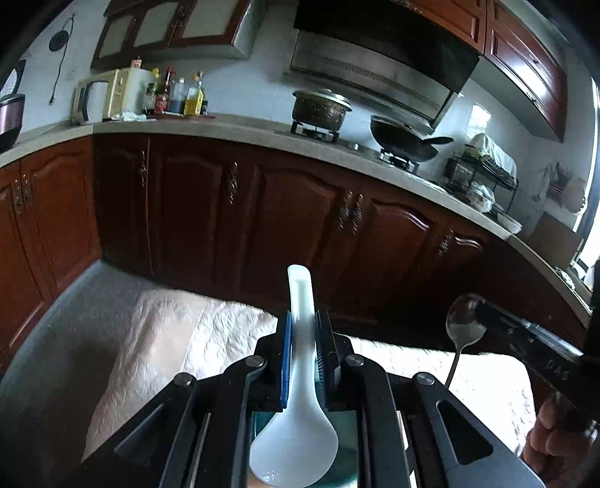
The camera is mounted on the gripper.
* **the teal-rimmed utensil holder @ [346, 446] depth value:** 16.5 centimetres
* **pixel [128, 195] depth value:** 77.2 centimetres
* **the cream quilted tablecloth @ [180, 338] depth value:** 27.9 centimetres
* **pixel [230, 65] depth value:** 92.5 centimetres
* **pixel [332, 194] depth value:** 75.4 centimetres
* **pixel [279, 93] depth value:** 102.4 centimetres
